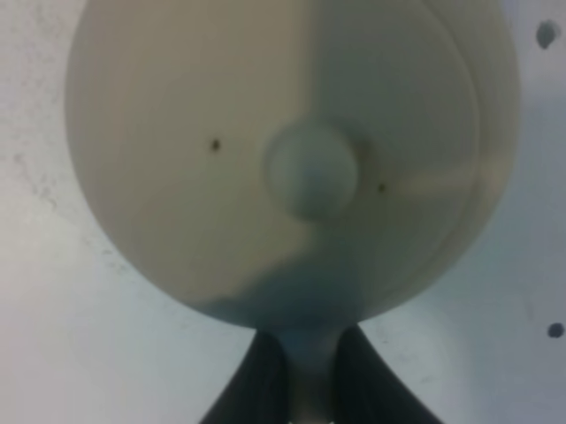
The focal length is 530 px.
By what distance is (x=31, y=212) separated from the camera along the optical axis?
6.82 inches

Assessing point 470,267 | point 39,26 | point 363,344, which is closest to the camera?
point 363,344

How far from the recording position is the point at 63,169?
17.2cm

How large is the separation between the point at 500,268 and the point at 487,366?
3.9cm

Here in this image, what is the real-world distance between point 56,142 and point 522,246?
0.168 metres

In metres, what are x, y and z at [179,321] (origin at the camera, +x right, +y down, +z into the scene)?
(-0.035, 0.037, 0.187)

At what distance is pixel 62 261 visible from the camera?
177 millimetres

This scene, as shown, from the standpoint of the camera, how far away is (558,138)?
0.639ft

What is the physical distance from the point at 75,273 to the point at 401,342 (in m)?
0.119

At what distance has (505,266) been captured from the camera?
0.202 meters

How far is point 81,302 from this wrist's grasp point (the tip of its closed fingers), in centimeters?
9.4

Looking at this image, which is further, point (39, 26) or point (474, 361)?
point (474, 361)

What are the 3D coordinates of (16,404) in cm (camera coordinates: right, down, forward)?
(-9.0, 6.4, 18.3)

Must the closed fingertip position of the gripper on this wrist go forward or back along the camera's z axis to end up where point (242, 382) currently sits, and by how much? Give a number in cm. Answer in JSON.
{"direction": "back", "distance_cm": 2.7}

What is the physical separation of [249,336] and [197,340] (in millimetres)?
19

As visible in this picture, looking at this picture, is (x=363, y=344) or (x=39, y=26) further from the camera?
(x=39, y=26)

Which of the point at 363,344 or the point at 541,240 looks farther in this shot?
the point at 541,240

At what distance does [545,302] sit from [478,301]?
0.027 m

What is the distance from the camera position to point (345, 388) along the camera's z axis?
0.318 feet

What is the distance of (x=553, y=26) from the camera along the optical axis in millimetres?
188

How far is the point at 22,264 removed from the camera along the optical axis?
0.575 feet

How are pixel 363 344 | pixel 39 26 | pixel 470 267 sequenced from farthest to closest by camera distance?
pixel 470 267
pixel 39 26
pixel 363 344

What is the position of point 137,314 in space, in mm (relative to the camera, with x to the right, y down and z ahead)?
(-50, 34, 184)

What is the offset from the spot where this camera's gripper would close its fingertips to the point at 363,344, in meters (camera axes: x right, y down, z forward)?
(0.012, -0.005, -0.013)

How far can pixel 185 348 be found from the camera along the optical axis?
18.9cm

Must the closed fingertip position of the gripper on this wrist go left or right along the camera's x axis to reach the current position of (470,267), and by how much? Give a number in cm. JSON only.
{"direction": "right", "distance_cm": 6.6}

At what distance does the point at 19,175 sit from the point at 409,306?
0.142 m
